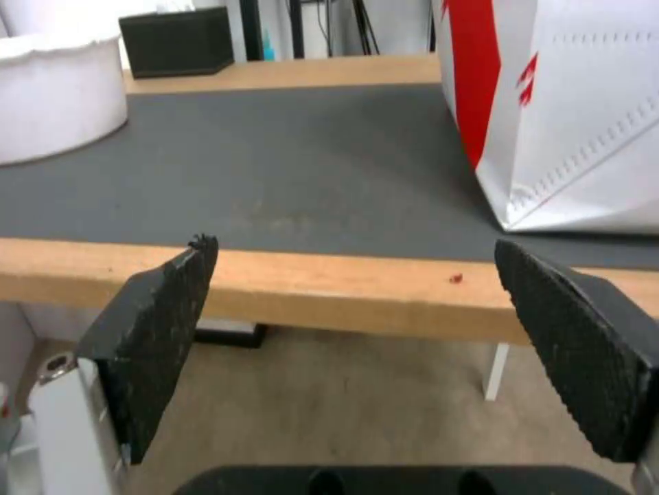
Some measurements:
(1) What distance separates pixel (x=490, y=102) from the camera? [inches] Digits only.
Solution: 9.8
(2) Tell me if pixel (x=445, y=277) is farther away than pixel (x=78, y=133). (yes/no)
Solution: no
(3) Is pixel (x=143, y=89) further away from the camera than pixel (x=380, y=436)? (yes/no)
Solution: no
(4) which one is more distant pixel (x=156, y=244) or pixel (x=266, y=148)
Solution: pixel (x=266, y=148)
(5) Can you estimate how far pixel (x=78, y=133) is from pixel (x=266, y=148)? [inches] Digits only.
Solution: 9.9
(6) How far is pixel (x=445, y=277) to pixel (x=143, y=89)? [inches] Digits only.
Solution: 27.1
